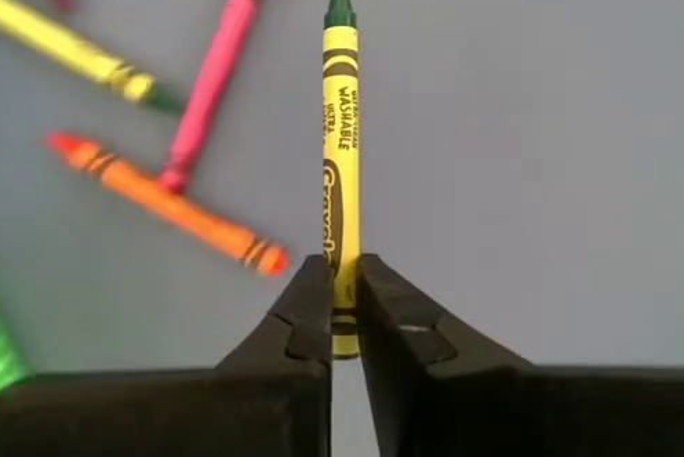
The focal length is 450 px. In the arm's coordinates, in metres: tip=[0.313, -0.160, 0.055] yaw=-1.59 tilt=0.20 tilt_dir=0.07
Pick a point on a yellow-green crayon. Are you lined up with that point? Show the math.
Yellow-green crayon: at (339, 140)
Spot straight below the gripper: (331, 234)
Error right in the picture ≈ -0.002 m
Error up in the picture ≈ 0.034 m
Picture right, in the arm's axes = (cos(yaw), sin(yaw)) = (cos(-1.59), sin(-1.59)) = (-0.019, -1.000)
Picture up, in the arm's axes = (-sin(yaw), cos(yaw)) = (1.000, -0.019)
Move = error right × picture right + error up × picture up = -0.002 × (-0.019, -1.000) + 0.034 × (1.000, -0.019) = (0.034, 0.001) m
New position = tip + move = (0.313, -0.160) + (0.034, 0.001) = (0.347, -0.159) m
Distance to move = √(0.034² + 0.001²) = 0.034 m
Lined up (within 0.02 m)? 0.034 ≥ 0.02, so no
